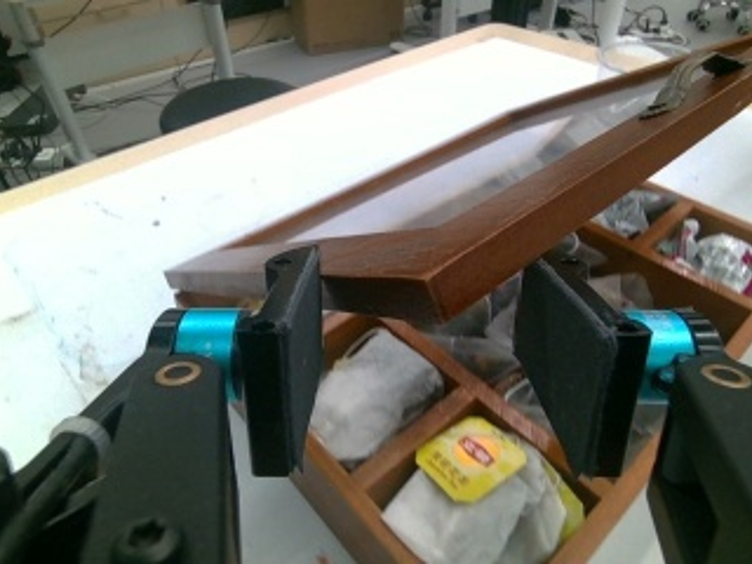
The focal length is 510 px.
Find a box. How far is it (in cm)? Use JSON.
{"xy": [337, 24], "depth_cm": 248.1}
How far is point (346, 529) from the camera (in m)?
0.19
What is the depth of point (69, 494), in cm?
6.0
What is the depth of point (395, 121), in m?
0.49
